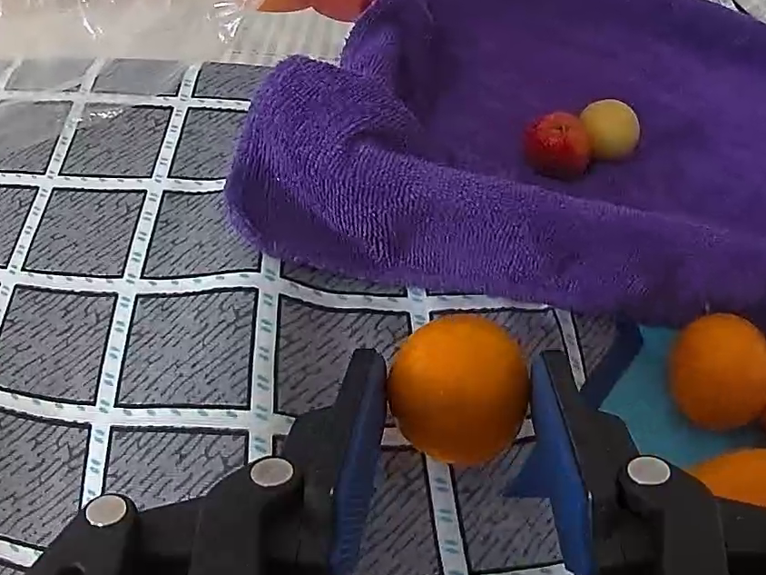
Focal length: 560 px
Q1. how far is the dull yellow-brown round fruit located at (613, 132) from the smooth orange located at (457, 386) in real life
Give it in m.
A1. Around 0.125m, point to point.

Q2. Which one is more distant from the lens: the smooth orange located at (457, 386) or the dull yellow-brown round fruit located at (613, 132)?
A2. The dull yellow-brown round fruit.

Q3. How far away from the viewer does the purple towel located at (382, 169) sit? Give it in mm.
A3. 134mm from the camera.

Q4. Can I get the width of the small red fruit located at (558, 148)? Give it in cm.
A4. Best guess: 2.3cm.

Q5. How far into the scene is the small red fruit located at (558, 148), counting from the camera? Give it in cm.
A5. It's roughly 18.7cm from the lens.

